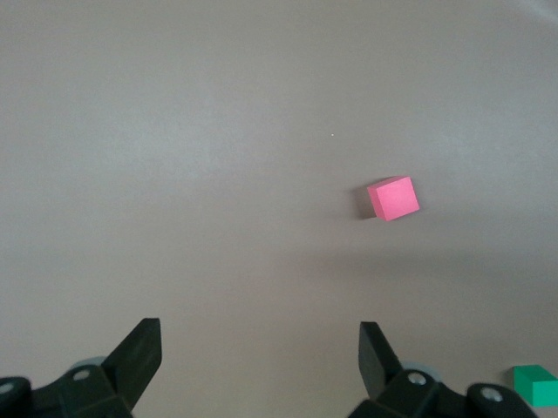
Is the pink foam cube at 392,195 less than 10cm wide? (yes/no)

yes

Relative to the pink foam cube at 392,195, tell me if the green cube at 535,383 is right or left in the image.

right

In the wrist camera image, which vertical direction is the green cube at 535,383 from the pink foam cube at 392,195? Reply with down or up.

down

